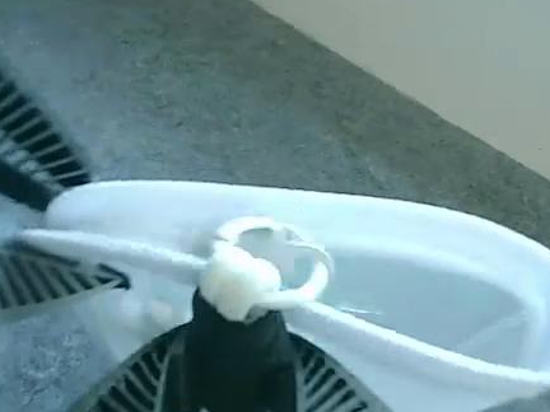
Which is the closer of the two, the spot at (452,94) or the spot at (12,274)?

spot at (12,274)

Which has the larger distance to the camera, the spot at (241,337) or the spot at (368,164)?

spot at (368,164)

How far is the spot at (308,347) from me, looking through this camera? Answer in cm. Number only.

11.6

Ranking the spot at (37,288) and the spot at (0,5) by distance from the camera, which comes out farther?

spot at (0,5)

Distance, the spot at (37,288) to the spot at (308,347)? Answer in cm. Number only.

6.2

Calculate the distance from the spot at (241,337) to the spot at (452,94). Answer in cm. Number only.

47.0

